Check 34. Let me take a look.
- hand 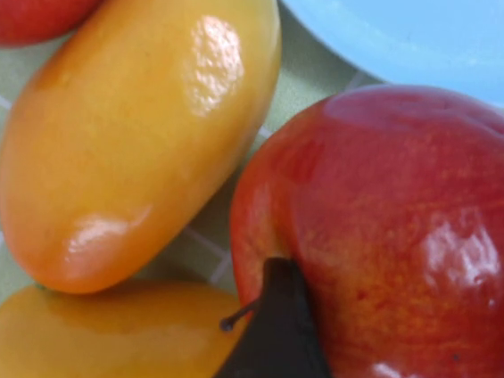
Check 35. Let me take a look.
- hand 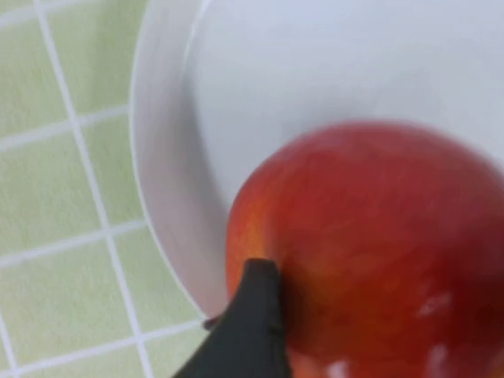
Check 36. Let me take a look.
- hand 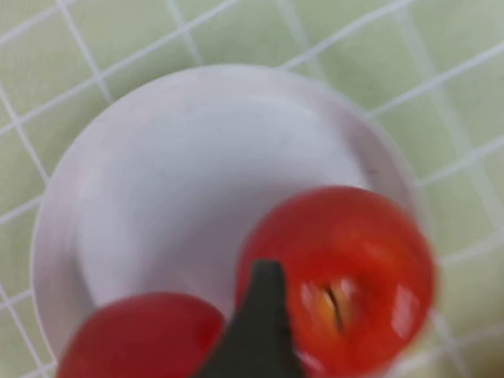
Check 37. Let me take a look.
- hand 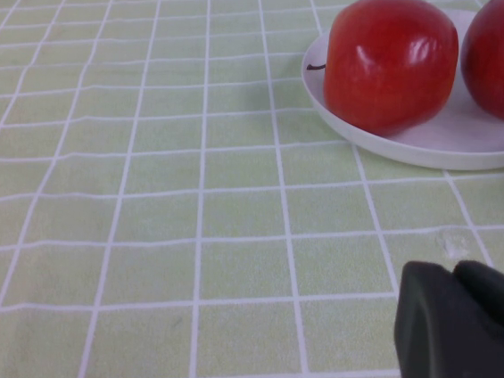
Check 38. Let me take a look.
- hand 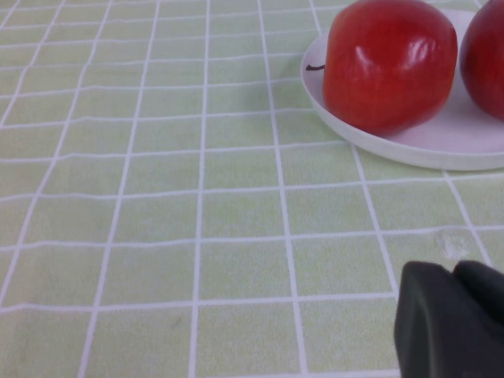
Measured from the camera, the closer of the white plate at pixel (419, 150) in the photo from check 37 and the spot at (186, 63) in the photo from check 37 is the white plate at pixel (419, 150) in the photo from check 37.
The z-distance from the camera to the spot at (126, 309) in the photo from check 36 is 22 cm.
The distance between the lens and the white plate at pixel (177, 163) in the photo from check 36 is 28 cm.
